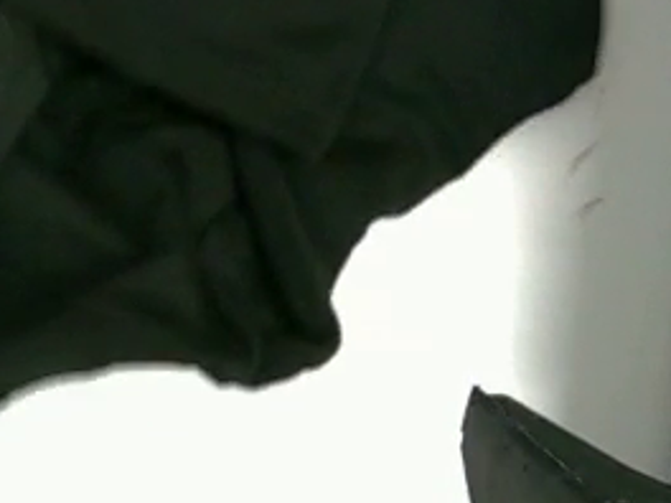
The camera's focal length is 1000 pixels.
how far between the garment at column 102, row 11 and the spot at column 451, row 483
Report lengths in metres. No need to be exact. 0.20
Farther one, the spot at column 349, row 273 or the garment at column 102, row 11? spot at column 349, row 273
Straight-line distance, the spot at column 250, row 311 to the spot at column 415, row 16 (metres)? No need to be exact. 0.11
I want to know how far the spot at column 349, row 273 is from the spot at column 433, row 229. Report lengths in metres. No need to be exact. 0.03
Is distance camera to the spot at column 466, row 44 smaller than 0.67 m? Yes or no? yes
